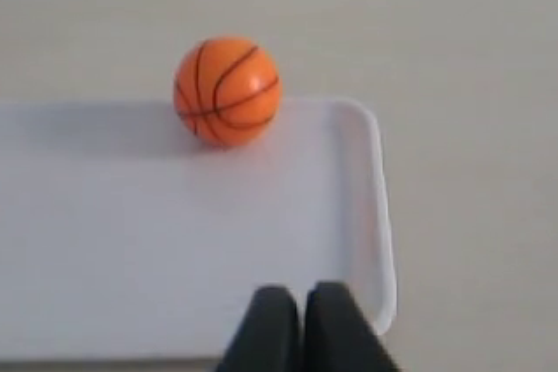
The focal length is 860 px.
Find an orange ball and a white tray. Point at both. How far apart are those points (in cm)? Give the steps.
Orange ball: pixel (228, 90), depth ≈ 45.5 cm
White tray: pixel (60, 239), depth ≈ 43.1 cm
Offset in the image plane ≈ 11.1 cm
Depth offset = 45.5 − 43.1 = 2.4 cm
Total distance = √(offset in the image plane² + depth offset²) = √(11.1² + 2.4²) = 11.4 cm
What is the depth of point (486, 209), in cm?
44.0
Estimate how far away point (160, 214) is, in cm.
44.4
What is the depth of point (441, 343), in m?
0.365
